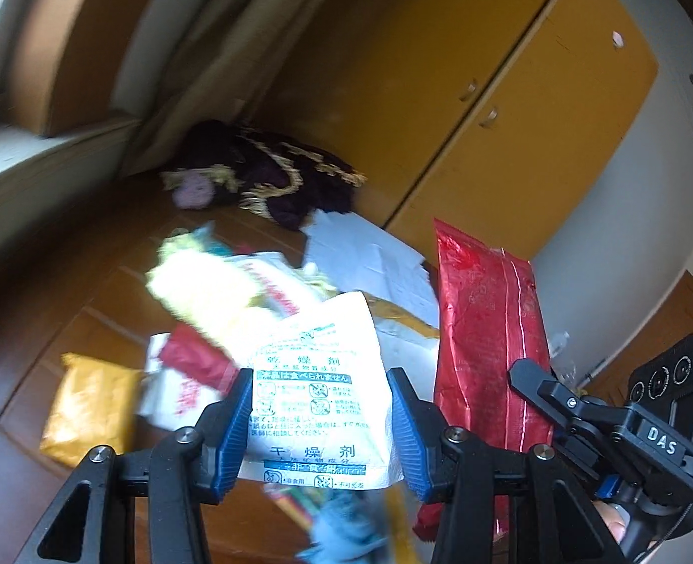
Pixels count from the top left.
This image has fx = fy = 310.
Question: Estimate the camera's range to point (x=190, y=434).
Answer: about 6.8 cm

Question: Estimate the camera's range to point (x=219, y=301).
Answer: about 20.3 cm

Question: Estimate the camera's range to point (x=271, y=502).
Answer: about 17.0 cm

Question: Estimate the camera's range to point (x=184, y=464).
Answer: about 5.7 cm

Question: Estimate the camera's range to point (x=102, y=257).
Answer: about 22.8 cm

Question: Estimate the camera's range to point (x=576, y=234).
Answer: about 136.6 cm

